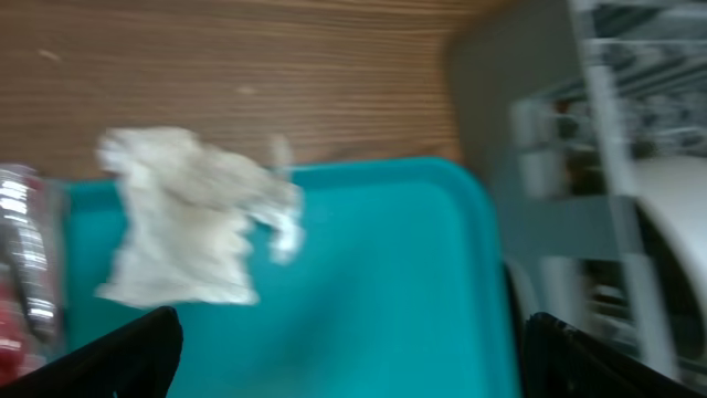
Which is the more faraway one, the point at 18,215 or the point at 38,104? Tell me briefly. That would be the point at 38,104.
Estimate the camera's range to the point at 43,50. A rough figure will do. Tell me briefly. Close to 18 centimetres.
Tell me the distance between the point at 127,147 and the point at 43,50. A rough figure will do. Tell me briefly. My estimate is 7 centimetres.
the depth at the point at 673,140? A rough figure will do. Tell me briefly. Approximately 29 centimetres.
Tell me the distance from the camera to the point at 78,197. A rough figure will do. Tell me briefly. Roughly 17 centimetres.
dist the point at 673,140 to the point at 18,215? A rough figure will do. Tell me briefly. 43 centimetres
